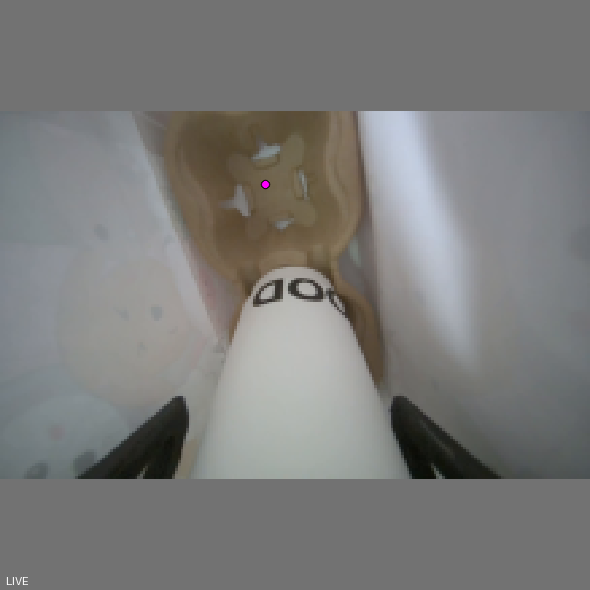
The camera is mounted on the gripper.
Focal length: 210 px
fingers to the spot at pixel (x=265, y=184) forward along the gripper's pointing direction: 8.8 centimeters.
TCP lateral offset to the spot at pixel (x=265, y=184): 1.3 centimeters left.
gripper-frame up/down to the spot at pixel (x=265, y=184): 8.4 centimeters up.
